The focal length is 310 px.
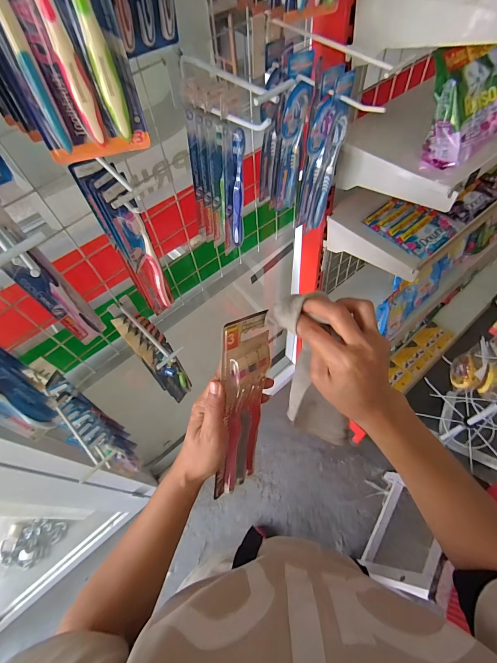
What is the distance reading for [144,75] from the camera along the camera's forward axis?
0.356m

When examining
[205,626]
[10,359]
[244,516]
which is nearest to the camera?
[205,626]

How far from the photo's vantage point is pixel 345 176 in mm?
579

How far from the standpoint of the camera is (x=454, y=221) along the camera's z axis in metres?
0.639

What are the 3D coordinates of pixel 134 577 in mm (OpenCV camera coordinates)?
(-116, 250, 319)

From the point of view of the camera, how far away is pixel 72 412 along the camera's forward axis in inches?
19.54

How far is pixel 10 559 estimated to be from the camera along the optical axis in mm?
1279

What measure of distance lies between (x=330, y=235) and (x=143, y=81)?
471 millimetres

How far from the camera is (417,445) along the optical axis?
12.30 inches

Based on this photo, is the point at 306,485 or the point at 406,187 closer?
the point at 406,187

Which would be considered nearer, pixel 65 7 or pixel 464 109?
pixel 65 7

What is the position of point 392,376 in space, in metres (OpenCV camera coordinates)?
(0.615, 0.191, 1.339)

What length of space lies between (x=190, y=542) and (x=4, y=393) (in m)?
1.234

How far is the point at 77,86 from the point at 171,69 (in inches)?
9.01

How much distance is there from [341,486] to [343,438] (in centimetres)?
108.0

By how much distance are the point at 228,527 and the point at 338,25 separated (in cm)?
150.6

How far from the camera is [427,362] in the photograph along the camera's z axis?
52.87 inches

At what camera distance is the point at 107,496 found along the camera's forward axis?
1.339 meters

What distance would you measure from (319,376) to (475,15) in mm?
414

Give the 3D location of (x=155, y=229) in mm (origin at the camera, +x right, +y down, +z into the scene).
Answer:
(-153, -166, 512)

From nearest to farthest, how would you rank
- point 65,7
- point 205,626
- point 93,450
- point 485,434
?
point 65,7 < point 205,626 < point 93,450 < point 485,434

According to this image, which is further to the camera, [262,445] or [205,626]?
[262,445]

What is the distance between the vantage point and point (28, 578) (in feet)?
4.138
